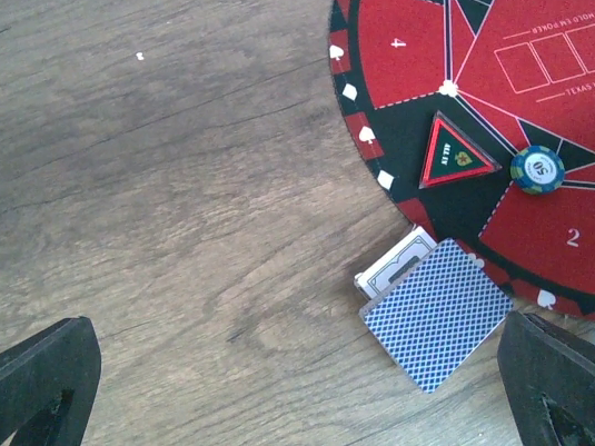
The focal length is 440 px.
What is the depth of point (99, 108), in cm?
37.2
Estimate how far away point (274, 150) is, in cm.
36.4
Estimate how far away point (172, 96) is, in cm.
37.7
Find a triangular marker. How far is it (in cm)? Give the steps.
Location: (454, 157)
Endpoints: (446, 117), (460, 178)
Size in pixels = sqrt((460 - 446)^2 + (178 - 117)^2) = 63 px
Physical size ≈ 5.4 cm
Depth = focal length * physical size / size in pixels = 440 * 5.4 / 63 = 37.7 cm
